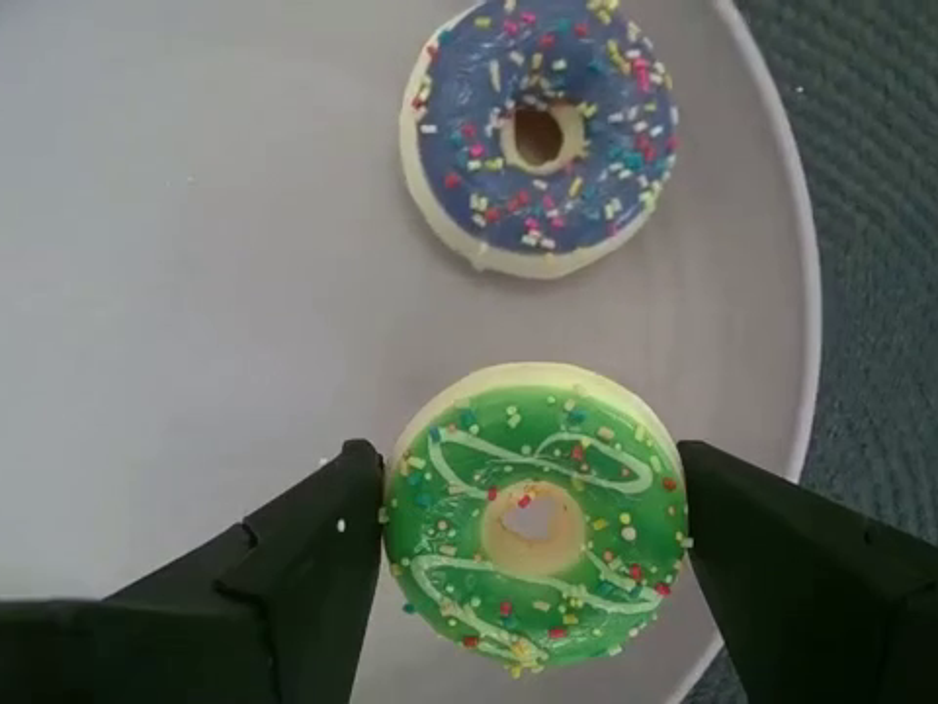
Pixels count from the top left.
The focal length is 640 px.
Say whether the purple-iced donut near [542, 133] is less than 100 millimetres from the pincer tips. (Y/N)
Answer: Y
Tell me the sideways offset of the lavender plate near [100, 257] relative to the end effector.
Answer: 7.3 centimetres to the left
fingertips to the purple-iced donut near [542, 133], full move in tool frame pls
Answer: 0.2 centimetres to the right; 5.3 centimetres up; 1.8 centimetres forward
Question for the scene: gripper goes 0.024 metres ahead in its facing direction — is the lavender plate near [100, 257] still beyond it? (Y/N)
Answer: N
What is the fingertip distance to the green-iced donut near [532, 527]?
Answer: ~2.3 centimetres
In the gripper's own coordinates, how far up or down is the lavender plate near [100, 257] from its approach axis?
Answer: 3.4 centimetres up
